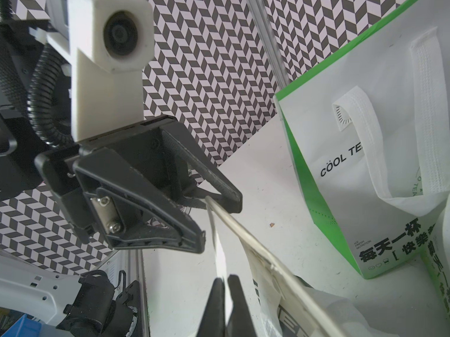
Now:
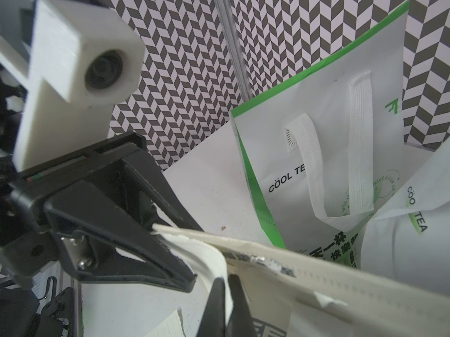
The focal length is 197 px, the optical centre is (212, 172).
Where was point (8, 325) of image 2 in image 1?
[90, 307]
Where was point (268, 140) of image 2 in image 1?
[317, 120]
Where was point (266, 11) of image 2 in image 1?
[302, 2]
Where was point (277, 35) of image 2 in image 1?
[316, 23]
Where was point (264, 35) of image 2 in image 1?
[302, 27]
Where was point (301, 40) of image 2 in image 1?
[344, 21]
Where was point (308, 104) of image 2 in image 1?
[359, 76]
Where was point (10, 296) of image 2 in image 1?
[94, 282]
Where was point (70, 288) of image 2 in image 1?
[137, 281]
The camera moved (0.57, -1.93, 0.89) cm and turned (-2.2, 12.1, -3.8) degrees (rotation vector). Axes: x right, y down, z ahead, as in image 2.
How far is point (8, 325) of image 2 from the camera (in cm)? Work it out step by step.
Same point in image 1: (90, 307)
Lens distortion: small, but non-square pixels can throw off triangulation
Estimated depth ≈ 31.0 cm
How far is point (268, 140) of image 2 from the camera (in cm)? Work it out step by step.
Same point in image 1: (317, 120)
Lens distortion: small
Corrected for the turn = (317, 120) rotated by (2.2, -12.1, 3.8) degrees = (272, 122)
Disparity in y = 122 − 140 = -18 px
Pixels from centre = 122 − 172 = -50 px
Depth = (focal length × move down − pixels from centre × move ahead) ÷ disparity = (197 × (-1.93) − (-50) × 0.89) ÷ (-18) = (-380.21 − (-44.5)) ÷ (-18) = -335.71 ÷ (-18) = 18.7 cm
